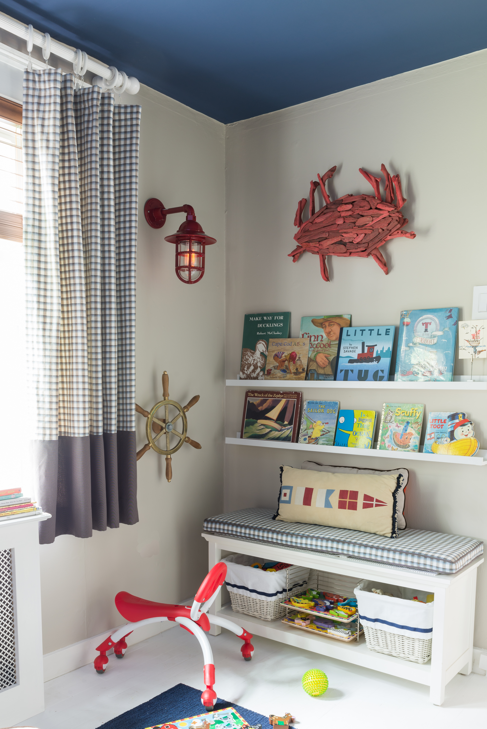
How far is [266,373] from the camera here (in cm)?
292

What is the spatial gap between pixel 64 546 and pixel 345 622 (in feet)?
3.95

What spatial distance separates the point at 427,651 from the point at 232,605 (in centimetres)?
91

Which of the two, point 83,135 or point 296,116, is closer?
point 83,135

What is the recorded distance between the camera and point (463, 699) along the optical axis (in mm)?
2096

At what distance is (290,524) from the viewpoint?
2.53 metres

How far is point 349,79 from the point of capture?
262cm

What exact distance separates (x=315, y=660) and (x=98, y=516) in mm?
1094

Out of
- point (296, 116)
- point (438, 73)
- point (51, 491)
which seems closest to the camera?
point (51, 491)

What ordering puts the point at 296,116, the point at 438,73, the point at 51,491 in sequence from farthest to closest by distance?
1. the point at 296,116
2. the point at 438,73
3. the point at 51,491

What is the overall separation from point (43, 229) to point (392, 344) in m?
1.52

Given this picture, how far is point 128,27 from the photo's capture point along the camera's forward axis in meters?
2.21

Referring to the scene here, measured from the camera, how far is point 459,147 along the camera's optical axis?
2414mm

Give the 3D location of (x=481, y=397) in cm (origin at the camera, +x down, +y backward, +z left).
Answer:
(13, -234, -97)

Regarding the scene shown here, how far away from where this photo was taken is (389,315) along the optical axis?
2.60 m

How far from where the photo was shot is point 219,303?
314 cm

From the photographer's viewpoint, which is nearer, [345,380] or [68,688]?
[68,688]

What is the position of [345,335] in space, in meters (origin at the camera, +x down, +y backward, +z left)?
(-0.14, -2.70, -0.48)

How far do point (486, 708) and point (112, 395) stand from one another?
1784mm

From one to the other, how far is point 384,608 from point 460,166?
1817mm

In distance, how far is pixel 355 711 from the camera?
6.62ft

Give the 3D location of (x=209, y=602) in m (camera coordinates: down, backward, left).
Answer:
(0.95, -2.29, 0.14)
